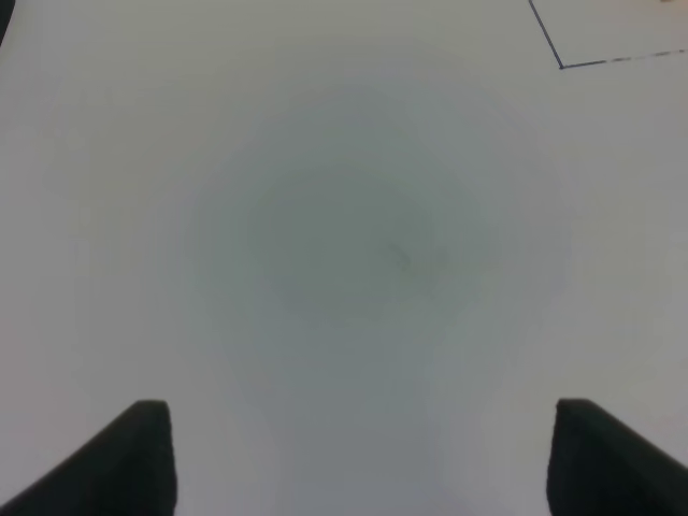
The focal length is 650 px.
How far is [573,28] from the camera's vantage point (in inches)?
21.21

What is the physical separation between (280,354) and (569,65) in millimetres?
323

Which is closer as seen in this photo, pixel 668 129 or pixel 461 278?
pixel 461 278

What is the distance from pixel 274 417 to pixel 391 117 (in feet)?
0.81

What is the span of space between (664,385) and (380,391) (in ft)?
0.52

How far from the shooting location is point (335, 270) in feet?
1.39

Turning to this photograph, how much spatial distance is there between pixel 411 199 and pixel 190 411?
200 mm

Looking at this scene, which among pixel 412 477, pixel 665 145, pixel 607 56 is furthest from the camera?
pixel 607 56

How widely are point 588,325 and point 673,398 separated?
5.8cm

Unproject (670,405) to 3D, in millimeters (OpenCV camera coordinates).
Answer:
(178, 82, 358)

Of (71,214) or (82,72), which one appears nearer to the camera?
(71,214)

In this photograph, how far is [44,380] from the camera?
394mm

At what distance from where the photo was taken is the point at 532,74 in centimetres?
51.2

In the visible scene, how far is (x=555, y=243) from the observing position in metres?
0.42

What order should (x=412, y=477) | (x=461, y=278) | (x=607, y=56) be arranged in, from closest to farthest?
(x=412, y=477)
(x=461, y=278)
(x=607, y=56)

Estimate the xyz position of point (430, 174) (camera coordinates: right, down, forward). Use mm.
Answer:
(62, -56, 462)

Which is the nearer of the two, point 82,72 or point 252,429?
point 252,429

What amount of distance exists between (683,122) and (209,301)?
356 millimetres

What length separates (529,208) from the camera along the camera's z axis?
17.30 inches

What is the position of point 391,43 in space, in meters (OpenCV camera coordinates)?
(0.041, -0.175, 0.546)

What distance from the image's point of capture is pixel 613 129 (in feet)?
1.55

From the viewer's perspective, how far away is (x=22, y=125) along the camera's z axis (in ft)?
1.71

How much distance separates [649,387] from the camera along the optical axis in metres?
0.36
